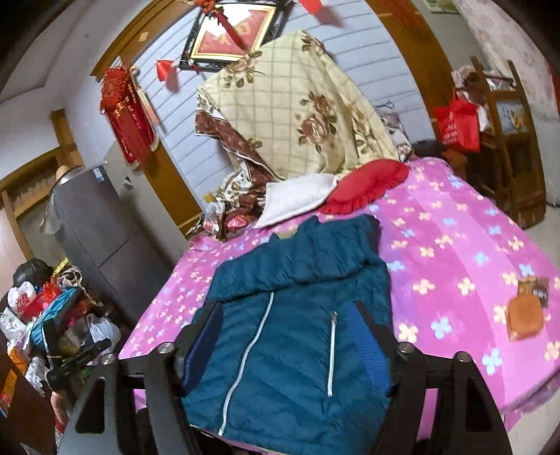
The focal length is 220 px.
Question: How far is the spot at column 177, row 161 to the spot at column 266, row 121, in m? Digits only.
Answer: 0.790

Question: How far is the spot at column 177, row 161 from where the picture was taken, in m? Digits only.
Answer: 1.411

Question: is the camera less than 0.2 m away from the spot at column 300, row 327
(yes/no)
Answer: No.

Question: the spot at column 106, row 203 vs the spot at column 266, row 121, which is further away
Answer: spot at column 106, row 203

Question: In three-dimensional space, how far apart are the spot at column 279, row 94 and the spot at column 114, row 318, in m? Digits only.
Answer: 1.767

Question: Tell me which of the spot at column 114, row 318 and the spot at column 199, row 274 sits nearer to the lens.
Answer: spot at column 199, row 274

Question: Check whether the distance from the camera to the spot at column 279, row 94 exceeds 0.4 m. (yes/no)
Answer: Yes.

Question: So how far is the spot at column 199, row 274 from the spot at column 106, row 203, in m? Digits only.
Answer: 1.105

